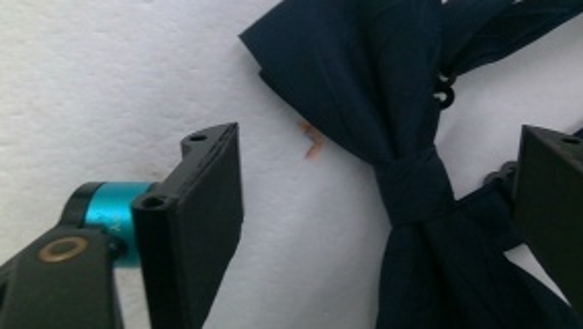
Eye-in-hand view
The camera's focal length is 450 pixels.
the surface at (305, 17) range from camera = 0.111 metres
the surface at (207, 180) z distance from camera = 0.081 metres
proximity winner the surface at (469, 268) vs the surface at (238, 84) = The surface at (469, 268)
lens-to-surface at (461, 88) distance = 0.121 metres
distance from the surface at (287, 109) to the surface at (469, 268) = 0.063 metres
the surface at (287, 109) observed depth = 0.126 metres
